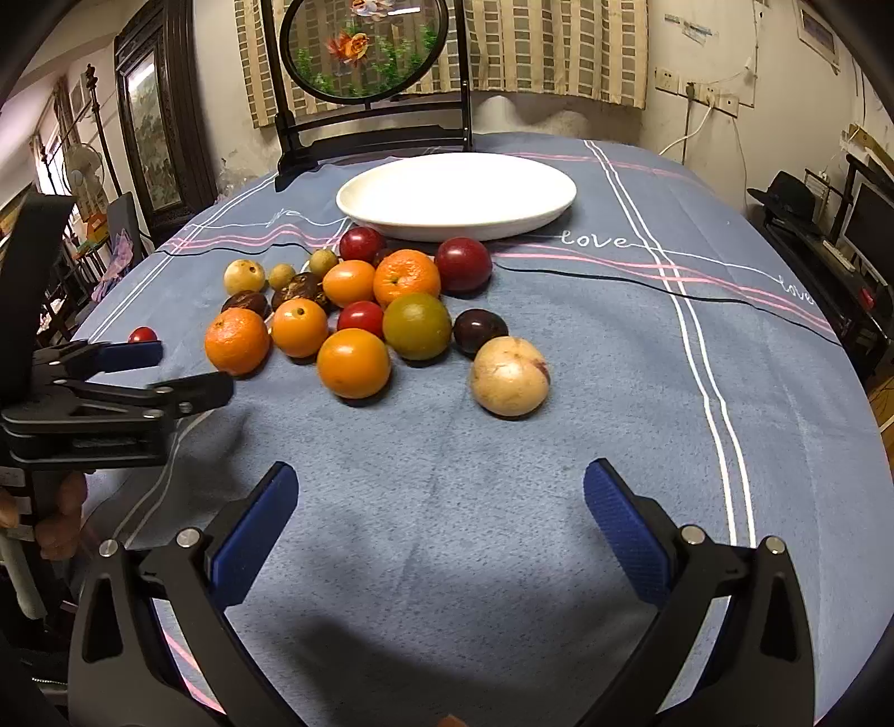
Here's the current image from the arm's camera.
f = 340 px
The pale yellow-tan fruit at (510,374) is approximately 38 mm in width.
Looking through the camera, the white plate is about 364 mm away.
